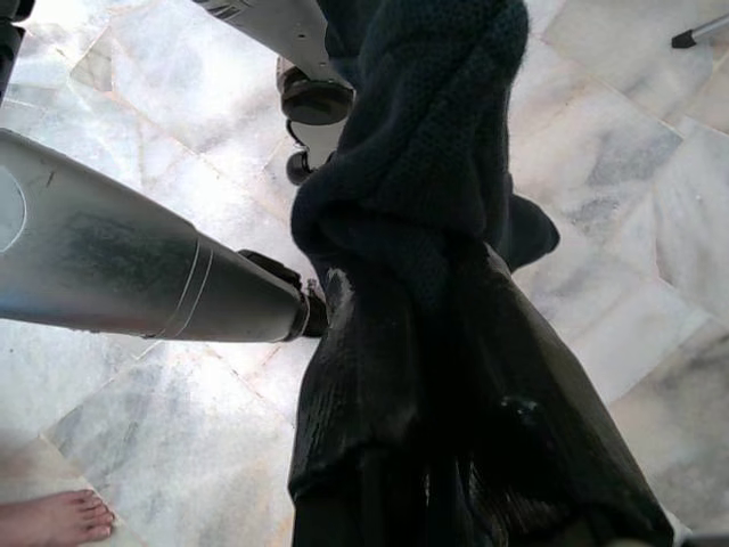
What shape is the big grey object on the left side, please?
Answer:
Roughly a long tube.
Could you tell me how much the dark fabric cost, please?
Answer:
Sorry, I can't tell from a photo.
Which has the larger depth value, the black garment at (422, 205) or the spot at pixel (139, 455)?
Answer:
The spot at pixel (139, 455)
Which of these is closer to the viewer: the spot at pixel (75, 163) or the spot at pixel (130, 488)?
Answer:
The spot at pixel (75, 163)
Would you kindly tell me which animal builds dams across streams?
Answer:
Beavers build dams across streams.
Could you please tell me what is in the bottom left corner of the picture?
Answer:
It is part of a person's bare foot.
